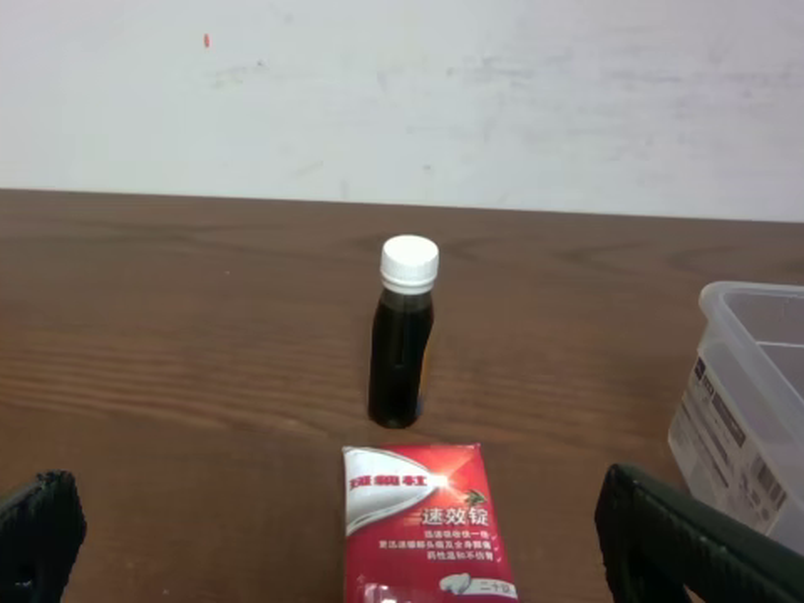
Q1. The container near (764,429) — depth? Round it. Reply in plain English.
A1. The range from the camera to the container near (764,429) is 23 cm.

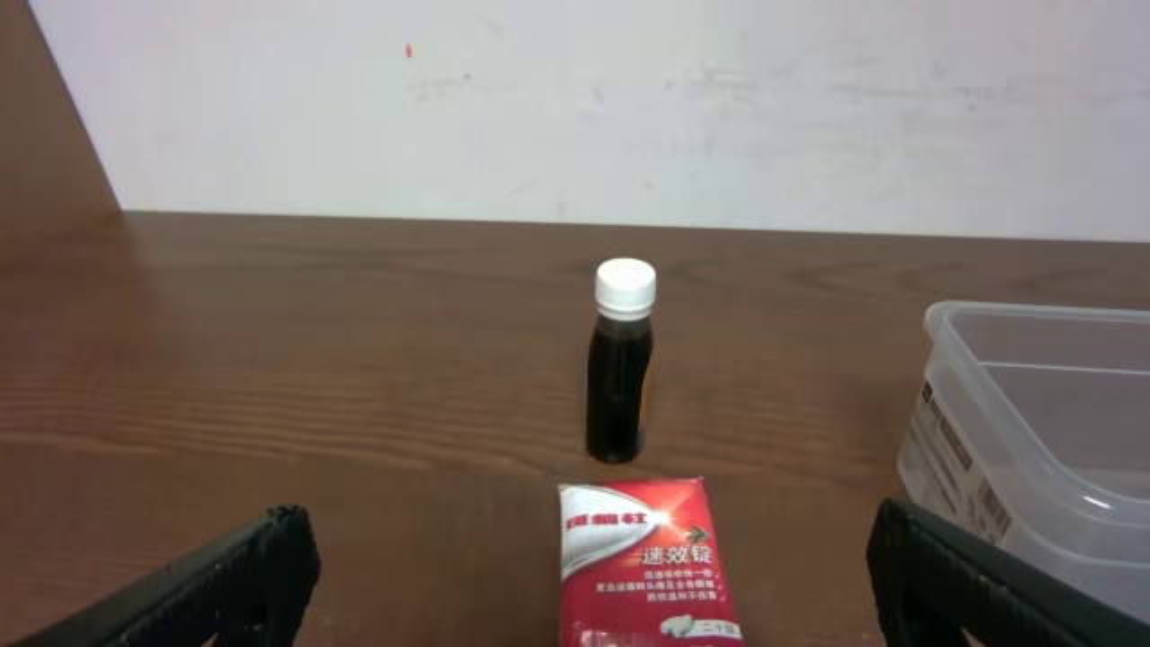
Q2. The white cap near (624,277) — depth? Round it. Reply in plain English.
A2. The range from the camera to the white cap near (624,277) is 28 cm.

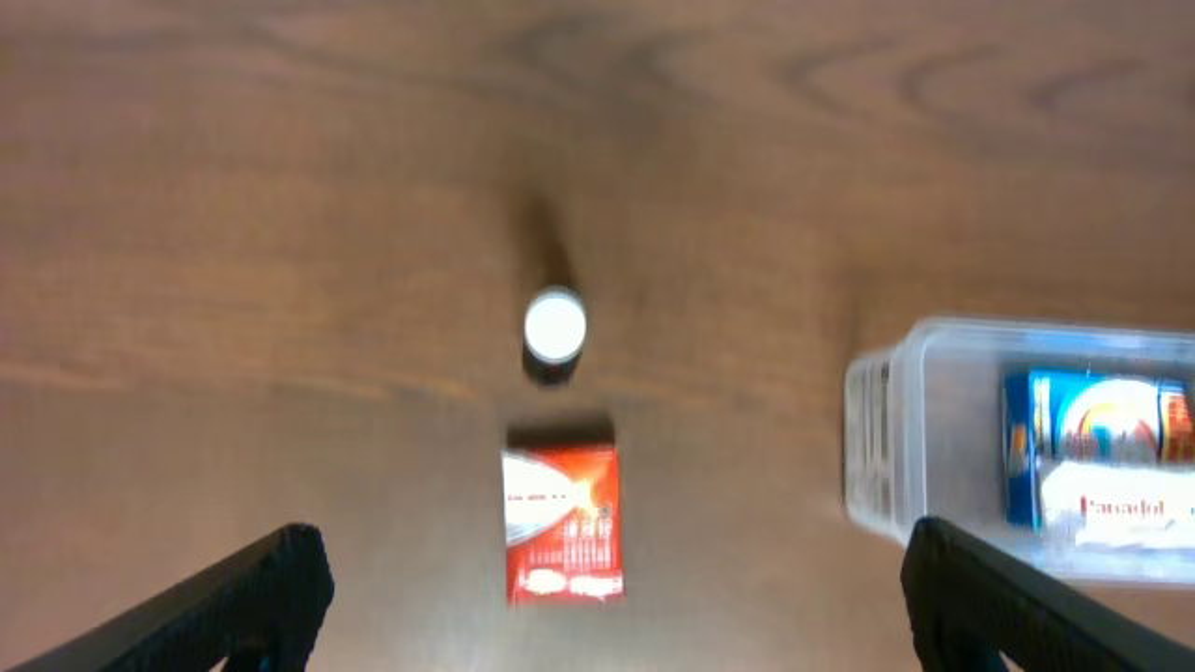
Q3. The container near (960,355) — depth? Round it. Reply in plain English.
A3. The range from the camera to the container near (960,355) is 42 cm.

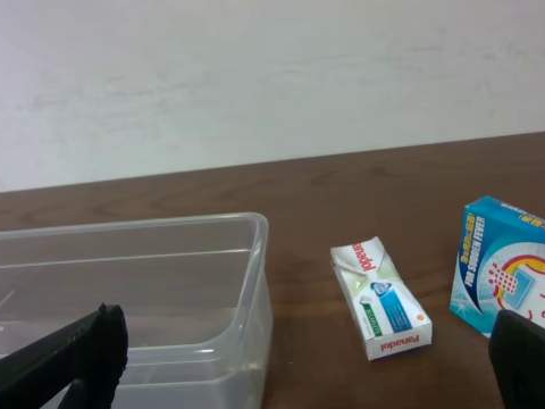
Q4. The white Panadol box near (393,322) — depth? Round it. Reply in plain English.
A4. The range from the camera to the white Panadol box near (393,322) is 27 cm.

